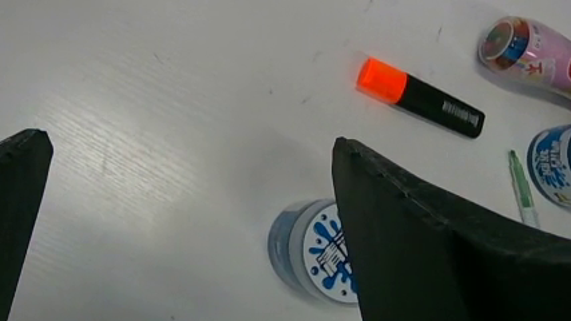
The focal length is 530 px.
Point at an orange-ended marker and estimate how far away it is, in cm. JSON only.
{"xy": [383, 82], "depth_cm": 39.9}
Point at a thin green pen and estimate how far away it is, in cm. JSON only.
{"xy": [519, 179], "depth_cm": 40.9}
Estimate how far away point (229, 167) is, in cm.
38.1
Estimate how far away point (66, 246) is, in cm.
35.2
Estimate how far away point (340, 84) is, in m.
0.41
